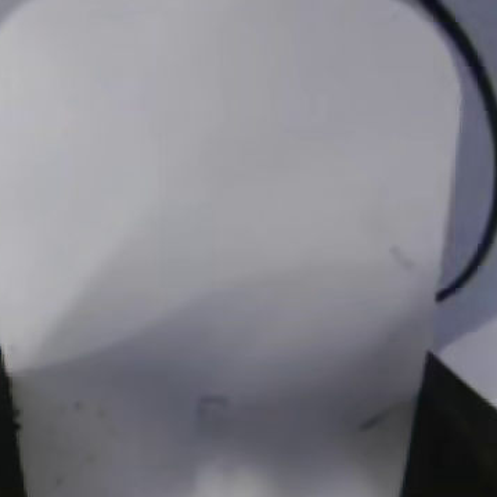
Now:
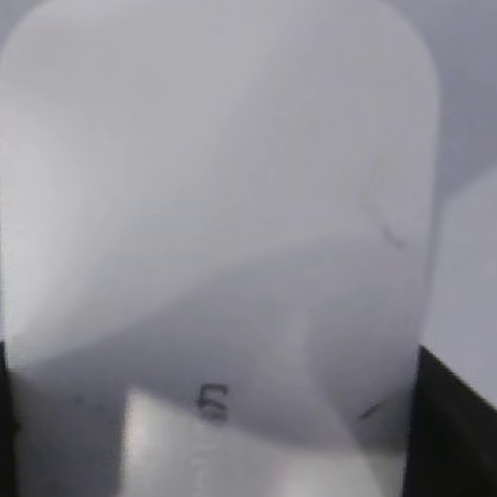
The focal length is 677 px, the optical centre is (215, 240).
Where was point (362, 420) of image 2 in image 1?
moved
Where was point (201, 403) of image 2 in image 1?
moved
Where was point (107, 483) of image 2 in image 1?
moved
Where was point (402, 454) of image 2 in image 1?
on the gripper
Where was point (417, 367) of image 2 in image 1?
on the gripper
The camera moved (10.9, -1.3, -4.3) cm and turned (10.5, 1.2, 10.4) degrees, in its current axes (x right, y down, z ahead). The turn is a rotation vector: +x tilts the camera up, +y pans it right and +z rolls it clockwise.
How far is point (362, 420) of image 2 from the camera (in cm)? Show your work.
Match in image 1: it moved, so can't triangulate
Depth ≈ 10.3 cm
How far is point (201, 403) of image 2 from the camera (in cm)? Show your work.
Match in image 1: it moved, so can't triangulate
Depth ≈ 10.2 cm
